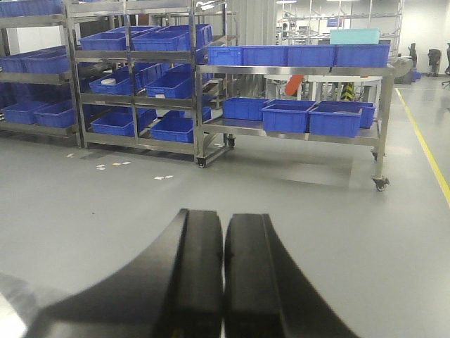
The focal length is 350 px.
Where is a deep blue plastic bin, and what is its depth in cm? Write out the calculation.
Pixel: (241, 108)
Edges: (244, 119), (245, 98)
Span in pixels = √((245 - 244)² + (119 - 98)²) = 21 px
Physical span ≈ 17.4 cm
Distance from the camera = focal length × physical span / span in pixels = 350 × 17.4 / 21 = 290.0 cm
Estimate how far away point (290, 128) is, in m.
2.457
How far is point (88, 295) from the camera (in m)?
0.069
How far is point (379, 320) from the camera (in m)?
1.377
